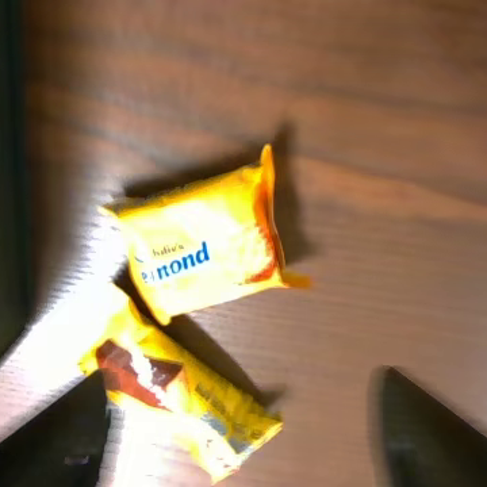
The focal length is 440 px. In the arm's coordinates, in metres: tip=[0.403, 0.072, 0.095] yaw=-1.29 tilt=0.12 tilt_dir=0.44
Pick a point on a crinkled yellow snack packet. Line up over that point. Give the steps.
Crinkled yellow snack packet: pixel (198, 230)
Spot straight below the gripper: (243, 260)
Offset right in the picture: about -0.018 m
Offset up in the picture: about 0.011 m
Picture right, in the arm's axes = (cos(yaw), sin(yaw)) = (cos(-1.29), sin(-1.29)) = (0.277, -0.961)
Picture up, in the arm's axes = (-sin(yaw), cos(yaw)) = (0.961, 0.277)
Move = offset right * picture right + offset up * picture up = -0.018 * (0.277, -0.961) + 0.011 * (0.961, 0.277) = (0.006, 0.020) m
Goal = tip + move = (0.403, 0.072) + (0.006, 0.020) = (0.409, 0.092) m
Length of the move = sqrt(0.006^2 + 0.020^2) = 0.021 m
Lined up already (within 0.02 m)? 0.021 >= 0.02, so no
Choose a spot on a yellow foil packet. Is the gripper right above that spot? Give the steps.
Yellow foil packet: pixel (158, 379)
Spot straight below the gripper: (243, 260)
Offset right in the picture: about -0.039 m
Offset up in the picture: about -0.063 m
Picture right, in the arm's axes = (cos(yaw), sin(yaw)) = (cos(-1.29), sin(-1.29)) = (0.277, -0.961)
Picture up, in the arm's axes = (-sin(yaw), cos(yaw)) = (0.961, 0.277)
Move = offset right * picture right + offset up * picture up = -0.039 * (0.277, -0.961) + (-0.063) * (0.961, 0.277) = (-0.071, 0.020) m
Goal = tip + move = (0.403, 0.072) + (-0.071, 0.020) = (0.332, 0.092) m
Length of the move = sqrt((-0.071)^2 + 0.020^2) = 0.074 m
Lined up (within 0.02 m)? 0.074 >= 0.02, so no
